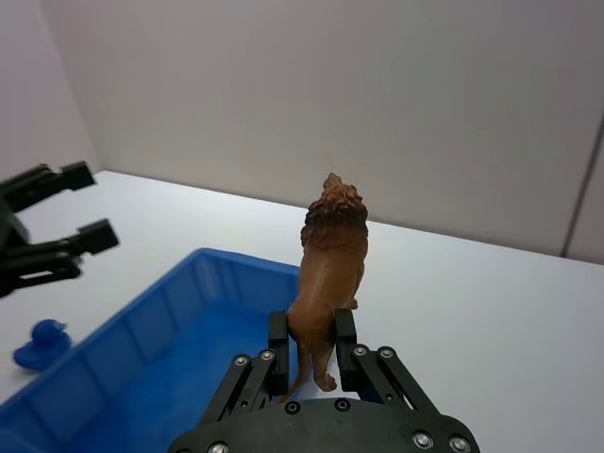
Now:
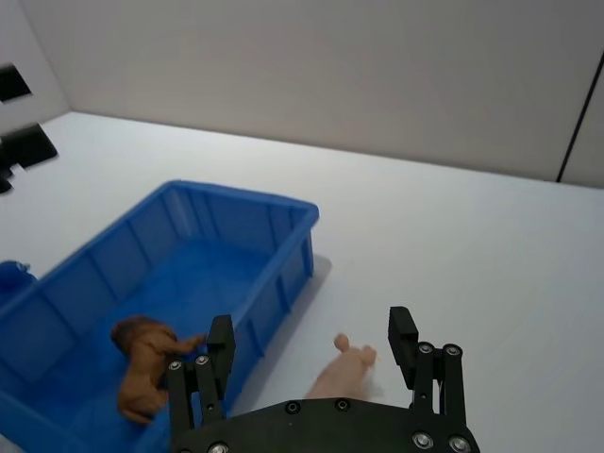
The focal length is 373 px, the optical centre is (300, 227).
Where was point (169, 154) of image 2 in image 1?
[194, 216]
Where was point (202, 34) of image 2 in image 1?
[231, 111]
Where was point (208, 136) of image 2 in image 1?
[230, 199]
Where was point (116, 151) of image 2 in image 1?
[145, 211]
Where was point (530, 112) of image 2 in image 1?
[532, 192]
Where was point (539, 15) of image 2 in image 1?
[533, 111]
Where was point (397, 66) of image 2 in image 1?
[408, 146]
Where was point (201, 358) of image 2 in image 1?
on the gripper
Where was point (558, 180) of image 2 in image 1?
[563, 254]
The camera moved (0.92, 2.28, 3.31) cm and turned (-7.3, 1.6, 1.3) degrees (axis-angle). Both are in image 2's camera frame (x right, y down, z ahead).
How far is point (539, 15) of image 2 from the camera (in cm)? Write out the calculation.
In image 1: (533, 111)
Lens distortion: small
Without the rotation = (533, 111) rotated by (7.3, -1.6, -1.3) degrees = (527, 54)
Disparity in y = 54 - 15 = 39 px
Pixels from centre = 54 - 227 = -173 px
Depth = (focal length × move down - pixels from centre × move ahead) / disparity = (373 × 2.28 - (-173) × 3.31) / 39 = (850.44 - (-572.63)) / 39 = 1423.07 / 39 = 36.5 cm
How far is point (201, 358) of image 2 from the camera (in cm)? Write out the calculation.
In image 1: it moves with the camera, so can't triangulate
Depth by eye ≈ 14.8 cm
